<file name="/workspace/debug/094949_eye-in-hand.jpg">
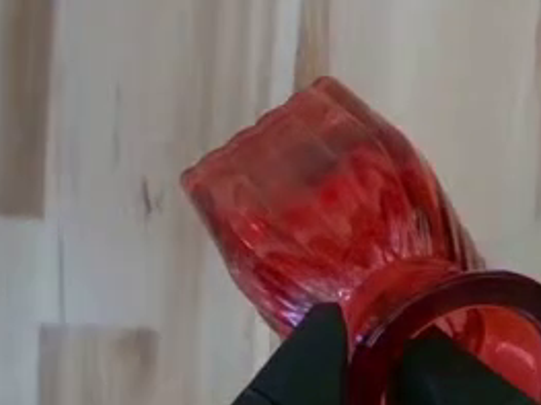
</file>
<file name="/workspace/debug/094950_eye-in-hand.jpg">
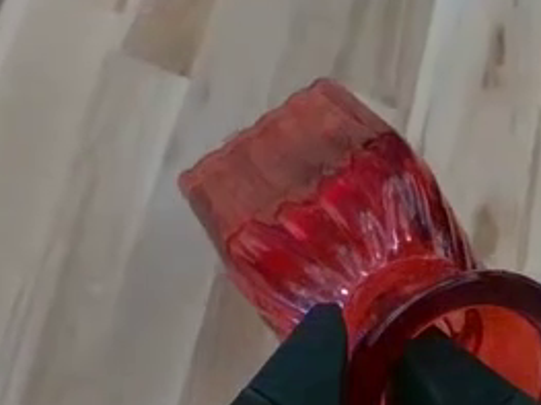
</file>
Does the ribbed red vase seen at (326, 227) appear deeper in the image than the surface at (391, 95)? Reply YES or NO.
NO.
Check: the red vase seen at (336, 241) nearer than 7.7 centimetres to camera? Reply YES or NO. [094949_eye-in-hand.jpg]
NO.
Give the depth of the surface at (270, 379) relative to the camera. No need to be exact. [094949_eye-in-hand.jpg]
About 8 centimetres.
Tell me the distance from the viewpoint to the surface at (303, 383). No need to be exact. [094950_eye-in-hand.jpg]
About 8 centimetres.
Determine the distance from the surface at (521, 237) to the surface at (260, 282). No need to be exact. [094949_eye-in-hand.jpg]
About 18 centimetres.
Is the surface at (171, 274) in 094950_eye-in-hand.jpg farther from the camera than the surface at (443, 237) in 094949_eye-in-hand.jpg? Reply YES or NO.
YES.
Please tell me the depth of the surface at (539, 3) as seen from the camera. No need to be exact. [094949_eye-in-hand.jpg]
About 26 centimetres.
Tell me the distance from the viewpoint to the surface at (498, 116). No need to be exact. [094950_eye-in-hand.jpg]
About 42 centimetres.
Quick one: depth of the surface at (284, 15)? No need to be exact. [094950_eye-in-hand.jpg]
About 40 centimetres.
